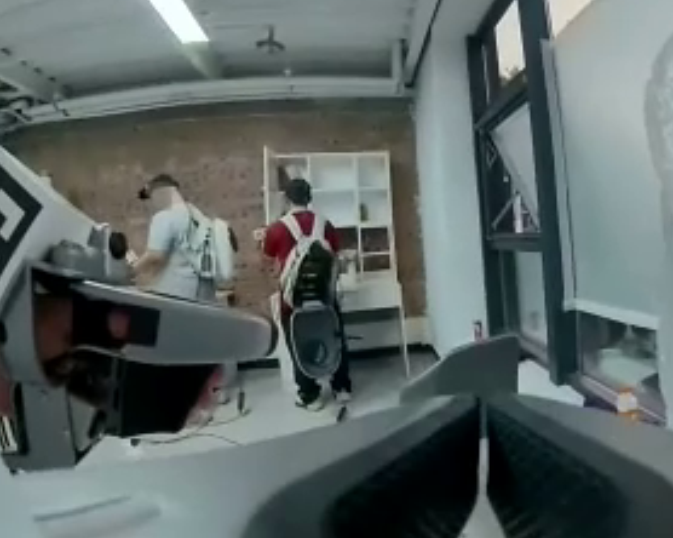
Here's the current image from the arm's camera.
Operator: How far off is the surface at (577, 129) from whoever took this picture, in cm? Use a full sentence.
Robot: From where the picture was taken, the surface at (577, 129) is about 119.3 centimetres away.
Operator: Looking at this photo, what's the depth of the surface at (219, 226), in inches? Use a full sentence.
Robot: The surface at (219, 226) appears at a camera distance of 101.1 inches.
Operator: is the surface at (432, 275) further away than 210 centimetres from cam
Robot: yep
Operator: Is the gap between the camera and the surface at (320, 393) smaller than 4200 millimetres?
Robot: yep
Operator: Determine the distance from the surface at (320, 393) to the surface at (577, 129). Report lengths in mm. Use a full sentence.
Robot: The direct distance between the surface at (320, 393) and the surface at (577, 129) works out to 2468 millimetres.
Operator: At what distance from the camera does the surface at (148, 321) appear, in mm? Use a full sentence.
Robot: The distance between the lens and the surface at (148, 321) is 187 millimetres.
